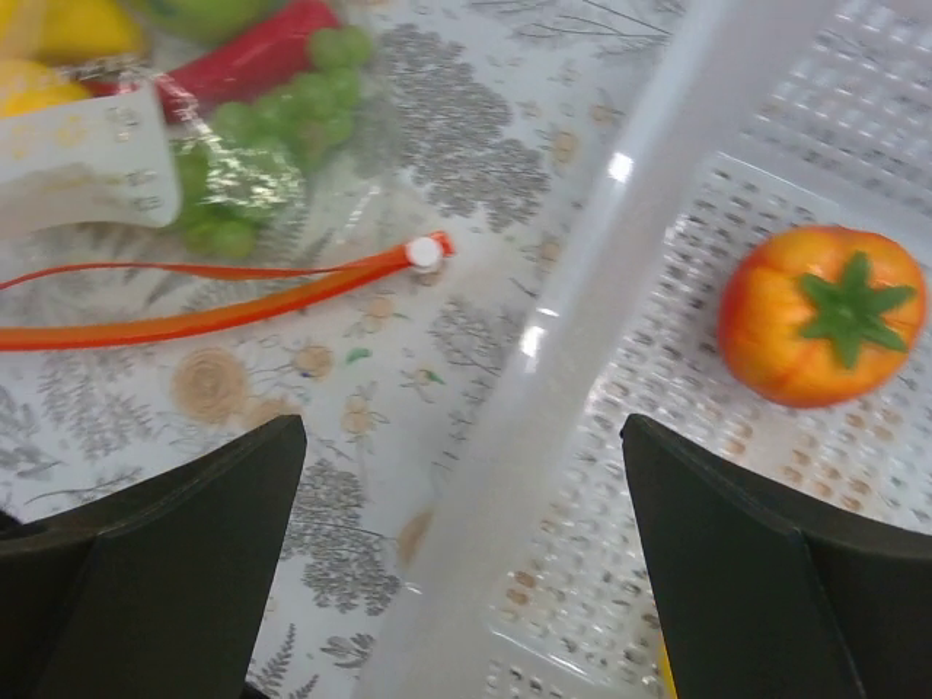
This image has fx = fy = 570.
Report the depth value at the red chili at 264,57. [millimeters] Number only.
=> 288
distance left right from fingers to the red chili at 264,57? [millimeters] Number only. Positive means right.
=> -102
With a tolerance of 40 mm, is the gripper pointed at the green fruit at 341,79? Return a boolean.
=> false
